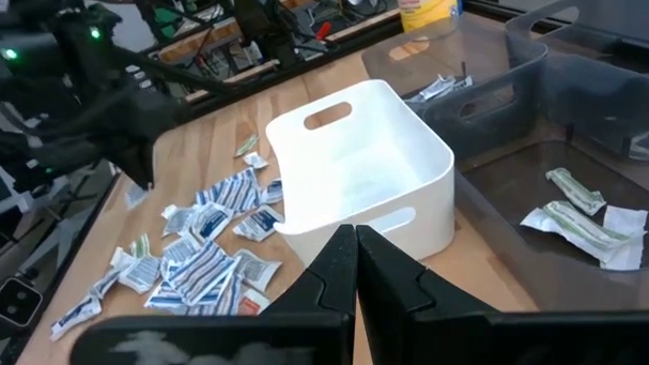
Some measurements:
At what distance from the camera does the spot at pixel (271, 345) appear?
3.3 centimeters

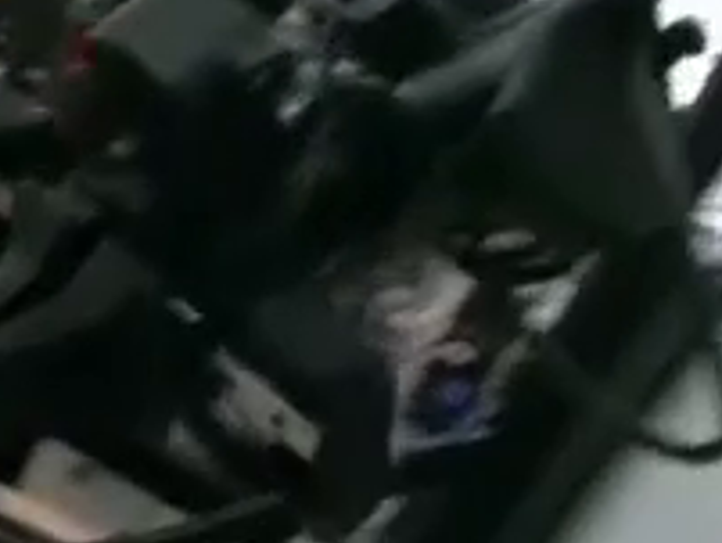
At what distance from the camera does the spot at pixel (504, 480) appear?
80.1 centimeters

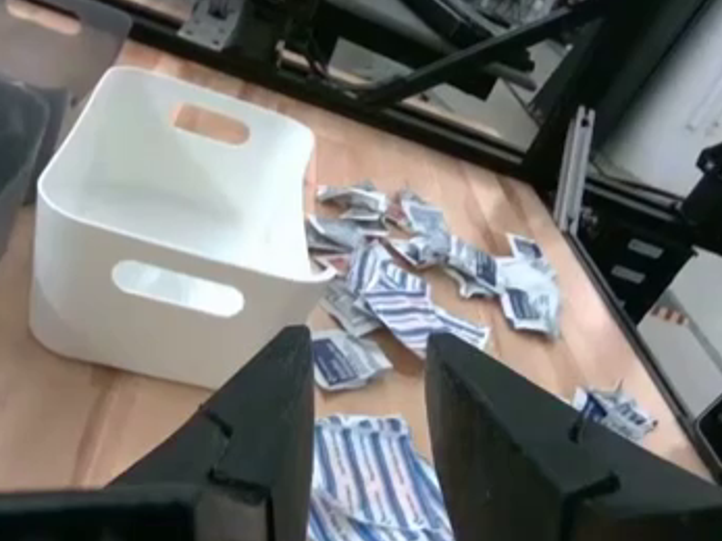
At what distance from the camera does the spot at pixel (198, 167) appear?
44.5 centimeters

